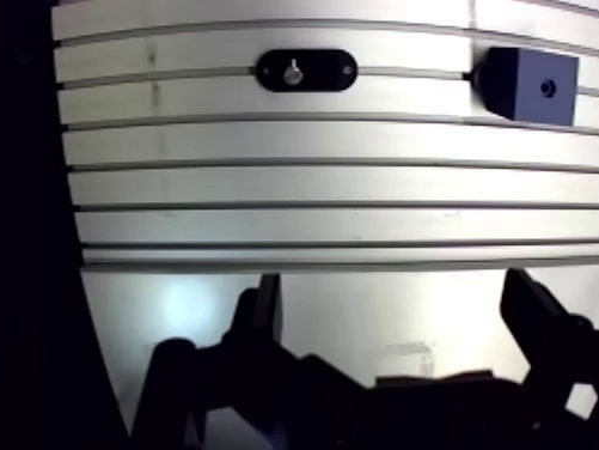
Question: Give me the range from the camera to the spot at pixel column 523, row 38. In inches, please. Return JSON.
Answer: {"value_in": 17.7}

Question: The spot at pixel column 502, row 181 to the blue block seen at column 519, row 89, how far (inches)? Return JSON.
Answer: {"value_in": 5.4}

Question: In this picture, how far from the camera is the blue block seen at column 519, row 89 (inches)? Return JSON.
Answer: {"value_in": 15.7}

Question: Please tell me whether the spot at pixel column 377, row 43 or the spot at pixel column 456, row 230 is farther from the camera. Return JSON.
Answer: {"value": "spot at pixel column 456, row 230"}

Question: Work out how far the spot at pixel column 234, row 46 is from the camera's viewpoint. In inches, please. Return JSON.
Answer: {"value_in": 17.8}

